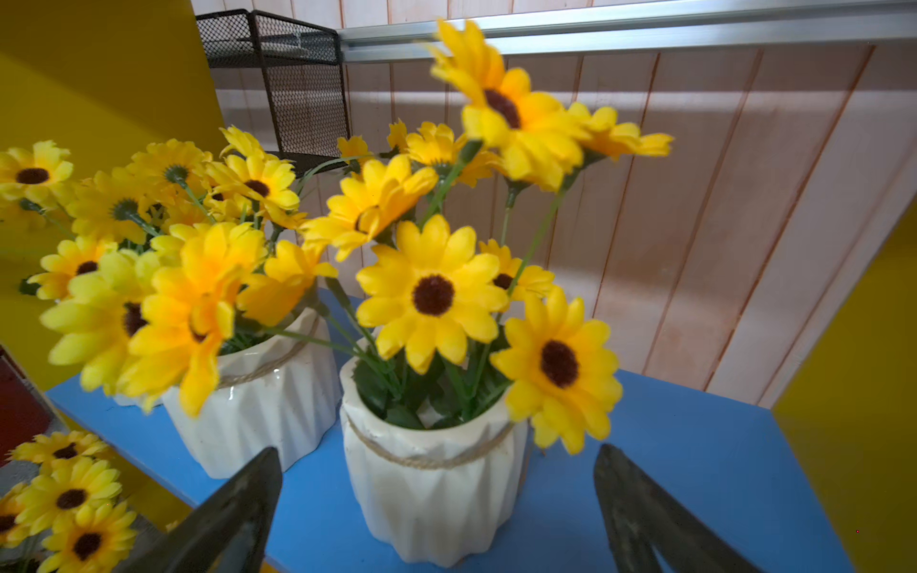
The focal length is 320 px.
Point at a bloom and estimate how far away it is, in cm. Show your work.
Location: (431, 303)
Edge pixels: (382, 327), (485, 254)
Size in the image = √((485 − 382)² + (327 − 254)²) = 126 px
True size ≈ 3.4 cm
Depth = focal length × true size / size in the image = 320 × 3.4 / 126 = 8.6 cm
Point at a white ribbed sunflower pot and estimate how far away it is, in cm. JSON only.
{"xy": [278, 410], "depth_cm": 17.4}
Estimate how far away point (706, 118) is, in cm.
30.1
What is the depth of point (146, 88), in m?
0.247
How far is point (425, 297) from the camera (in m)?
0.089
